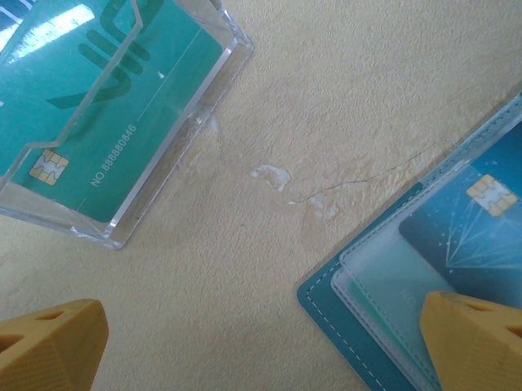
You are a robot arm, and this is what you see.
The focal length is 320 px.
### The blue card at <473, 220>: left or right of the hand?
right

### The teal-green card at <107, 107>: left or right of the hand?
left

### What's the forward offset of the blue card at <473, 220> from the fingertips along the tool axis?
1.4 centimeters

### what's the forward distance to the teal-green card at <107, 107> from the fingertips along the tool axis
4.7 centimeters

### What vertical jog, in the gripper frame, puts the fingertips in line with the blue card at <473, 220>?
up 2.2 centimeters

